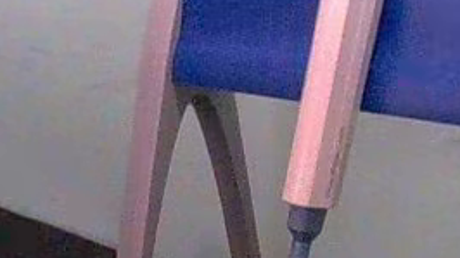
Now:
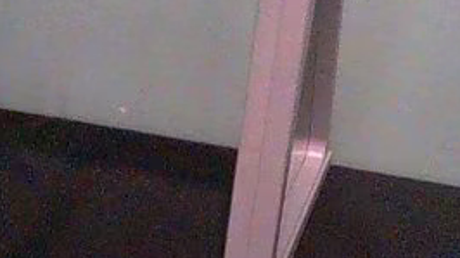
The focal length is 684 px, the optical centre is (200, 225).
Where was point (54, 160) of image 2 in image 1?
out of view
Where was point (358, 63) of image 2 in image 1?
out of view
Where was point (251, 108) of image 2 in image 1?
out of view
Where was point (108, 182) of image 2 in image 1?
out of view
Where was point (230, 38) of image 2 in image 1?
out of view
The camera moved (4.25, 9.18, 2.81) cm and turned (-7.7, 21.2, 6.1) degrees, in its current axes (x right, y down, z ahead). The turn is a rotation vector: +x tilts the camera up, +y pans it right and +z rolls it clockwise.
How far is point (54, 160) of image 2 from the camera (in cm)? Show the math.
Same point in image 1: out of view, so can't triangulate
Depth by eye ≈ 43.1 cm
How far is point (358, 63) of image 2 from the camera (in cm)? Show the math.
Same point in image 1: out of view, so can't triangulate
Depth by eye ≈ 41.5 cm
